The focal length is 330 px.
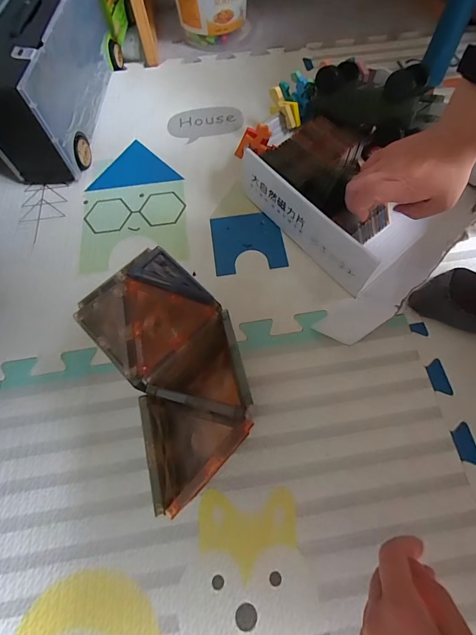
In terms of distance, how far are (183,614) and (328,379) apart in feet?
0.83

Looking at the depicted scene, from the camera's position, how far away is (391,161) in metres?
0.33

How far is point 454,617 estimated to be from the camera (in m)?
0.23

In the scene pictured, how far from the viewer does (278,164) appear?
1.354ft

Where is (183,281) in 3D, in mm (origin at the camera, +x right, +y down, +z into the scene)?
(-41, -31, 259)

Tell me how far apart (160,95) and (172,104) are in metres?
0.03

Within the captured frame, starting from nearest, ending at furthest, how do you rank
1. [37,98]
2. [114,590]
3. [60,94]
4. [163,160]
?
[114,590] → [37,98] → [60,94] → [163,160]

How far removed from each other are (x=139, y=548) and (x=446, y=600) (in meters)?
0.26

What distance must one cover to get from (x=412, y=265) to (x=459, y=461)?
0.22 meters

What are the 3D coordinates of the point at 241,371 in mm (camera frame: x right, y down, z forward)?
(4, 36, 252)

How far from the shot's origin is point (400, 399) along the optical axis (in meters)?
0.39

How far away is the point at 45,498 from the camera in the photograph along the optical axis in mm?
379

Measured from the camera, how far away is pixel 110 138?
0.55 metres

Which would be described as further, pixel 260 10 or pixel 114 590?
pixel 260 10

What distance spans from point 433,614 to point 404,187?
32.5 cm

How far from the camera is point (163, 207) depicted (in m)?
0.49

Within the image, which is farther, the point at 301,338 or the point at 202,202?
the point at 202,202

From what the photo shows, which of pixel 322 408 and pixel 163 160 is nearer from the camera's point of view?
pixel 322 408

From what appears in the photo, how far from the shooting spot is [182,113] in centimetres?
55.2

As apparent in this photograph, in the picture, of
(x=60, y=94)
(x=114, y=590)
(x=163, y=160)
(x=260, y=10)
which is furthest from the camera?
(x=260, y=10)

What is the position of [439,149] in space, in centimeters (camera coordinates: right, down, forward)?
(20.1, -16.9, 30.1)

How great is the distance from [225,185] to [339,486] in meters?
0.42

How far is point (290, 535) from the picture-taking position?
35.4 centimetres
